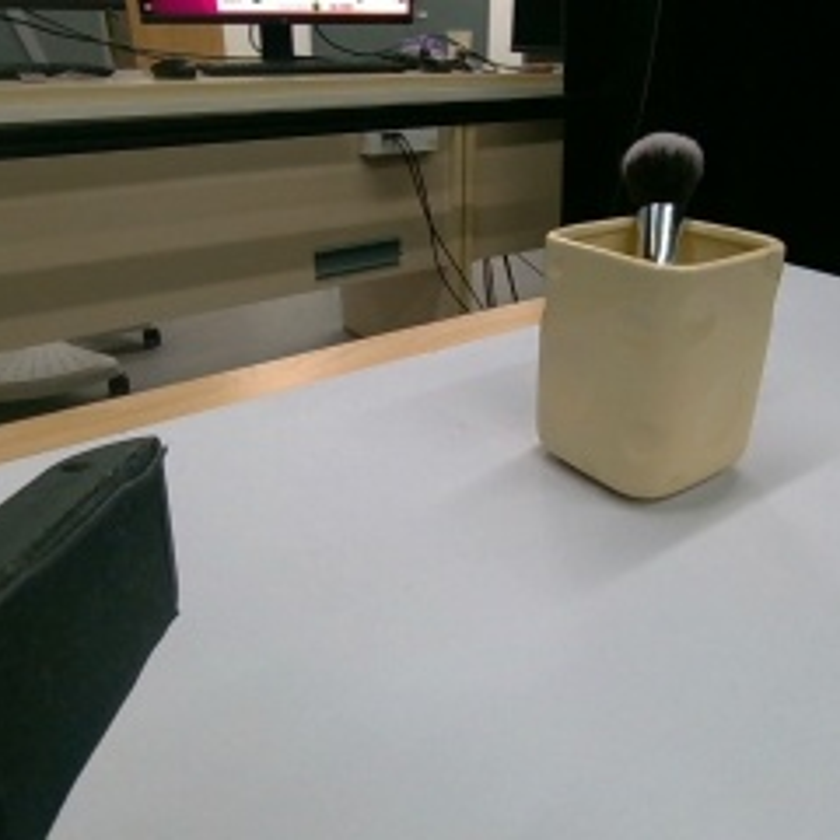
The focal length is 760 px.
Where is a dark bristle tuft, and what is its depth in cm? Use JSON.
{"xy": [666, 155], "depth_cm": 34.6}
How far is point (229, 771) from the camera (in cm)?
21.6
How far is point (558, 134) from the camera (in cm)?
178.0
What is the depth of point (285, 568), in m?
0.301
